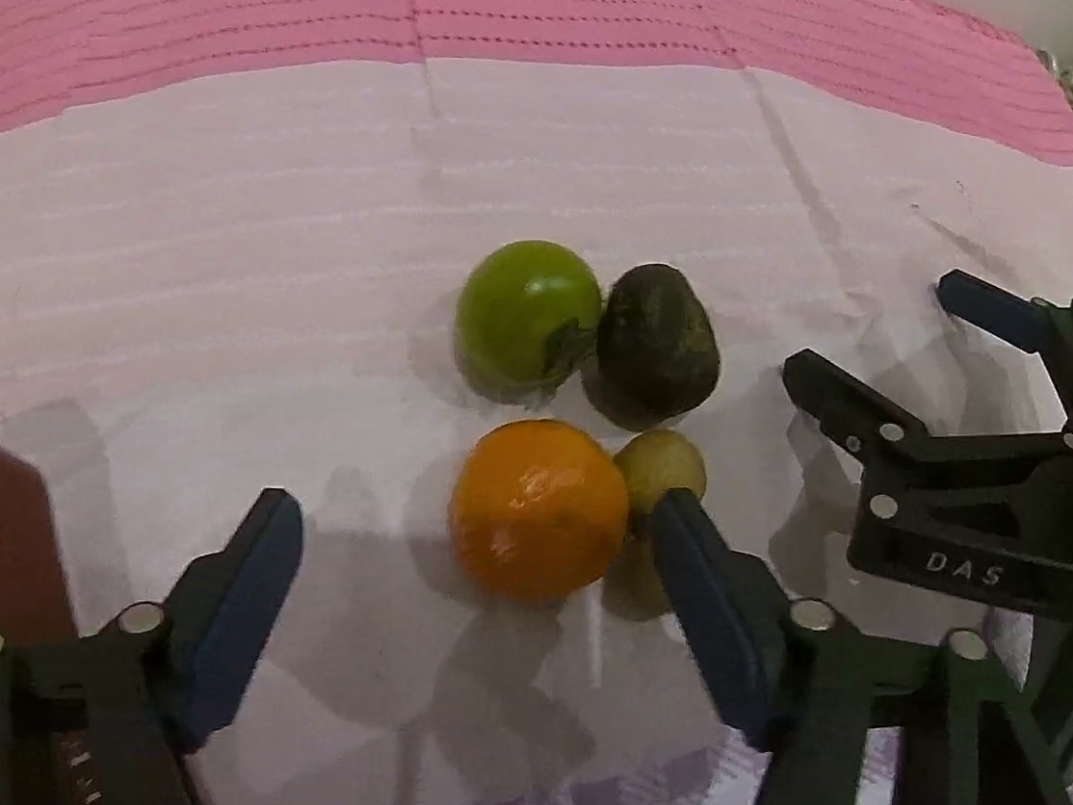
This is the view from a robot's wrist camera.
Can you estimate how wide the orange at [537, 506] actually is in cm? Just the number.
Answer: 3.9
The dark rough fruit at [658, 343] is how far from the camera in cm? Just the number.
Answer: 13.9
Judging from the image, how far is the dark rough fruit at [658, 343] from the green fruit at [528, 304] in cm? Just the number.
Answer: 3.3
